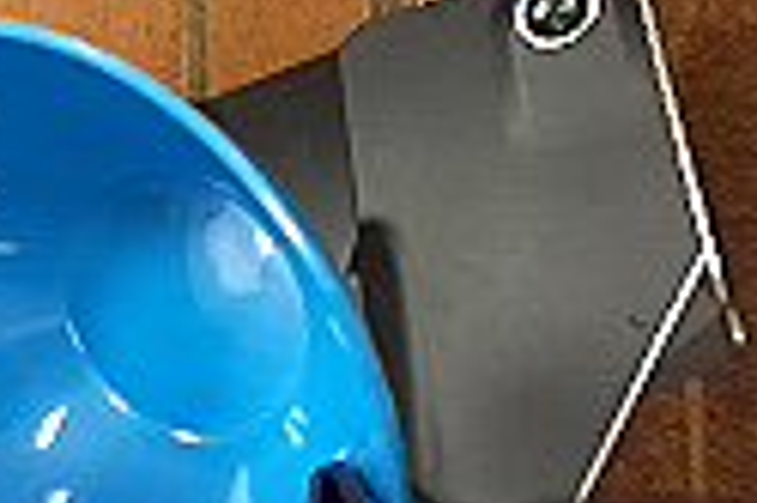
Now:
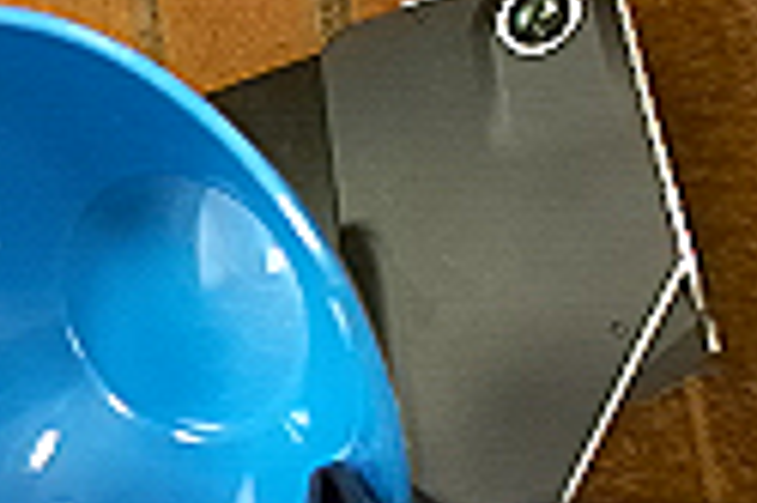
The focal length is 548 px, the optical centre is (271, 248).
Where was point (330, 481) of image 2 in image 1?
on the gripper
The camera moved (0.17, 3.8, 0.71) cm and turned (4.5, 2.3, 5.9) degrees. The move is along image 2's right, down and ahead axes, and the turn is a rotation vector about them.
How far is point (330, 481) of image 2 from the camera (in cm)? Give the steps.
Match in image 1: it moves with the camera, so can't triangulate
Estimated depth ~ 10.8 cm
